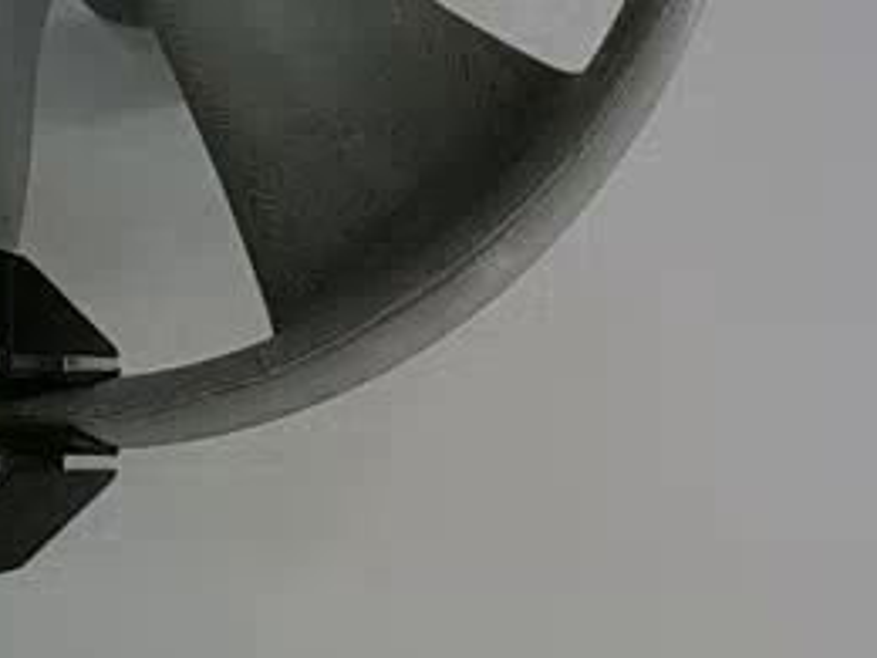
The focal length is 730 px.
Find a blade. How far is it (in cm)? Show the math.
Pixel: (365, 109)
Edges: (216, 165), (506, 44)
Apparent size = √((506 - 216)² + (165 - 44)²) = 314 px
True size ≈ 6.8 cm
Depth = focal length · true size / apparent size = 730 · 6.8 / 314 = 15.8 cm
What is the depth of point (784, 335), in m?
0.297
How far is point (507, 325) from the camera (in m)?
0.300
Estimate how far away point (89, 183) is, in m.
0.304
